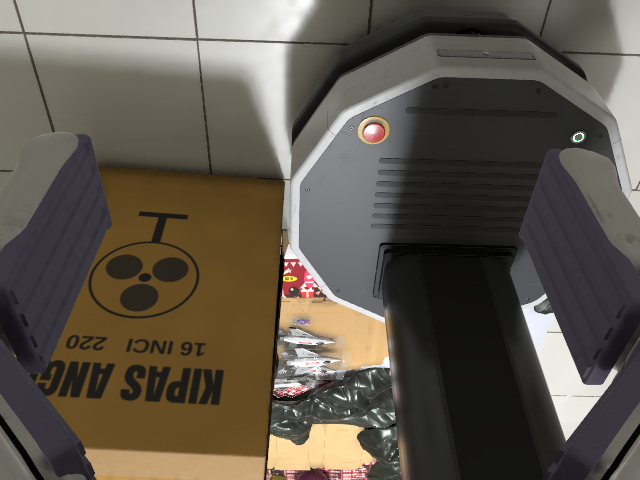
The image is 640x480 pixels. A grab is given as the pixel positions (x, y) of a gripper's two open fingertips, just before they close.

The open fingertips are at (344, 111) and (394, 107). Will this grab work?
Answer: No

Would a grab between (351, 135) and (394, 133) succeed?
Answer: Yes

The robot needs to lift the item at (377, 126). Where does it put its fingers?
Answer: [[353, 134], [392, 129]]

